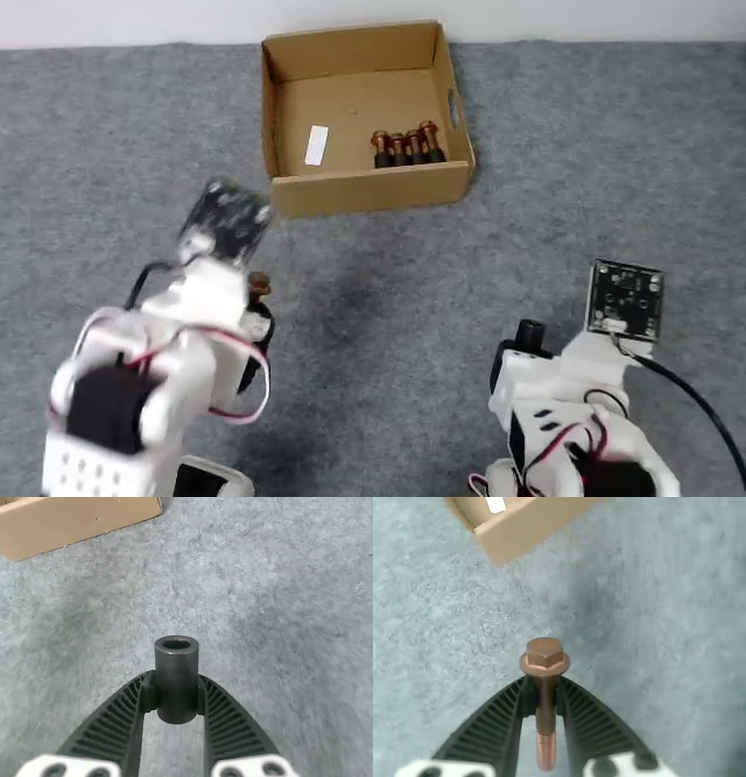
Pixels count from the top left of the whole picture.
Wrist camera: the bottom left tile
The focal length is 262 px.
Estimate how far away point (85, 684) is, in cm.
25.9
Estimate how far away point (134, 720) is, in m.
0.098
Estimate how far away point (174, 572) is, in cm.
27.8
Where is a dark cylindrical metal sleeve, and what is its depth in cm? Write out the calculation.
Location: (176, 663)
Opposite edges: (176, 635), (176, 724)
Apparent span = 724 - 635 = 89 px
Real span: about 4.3 cm
Depth = focal length * real span / apparent span = 262 * 4.3 / 89 = 12.7 cm
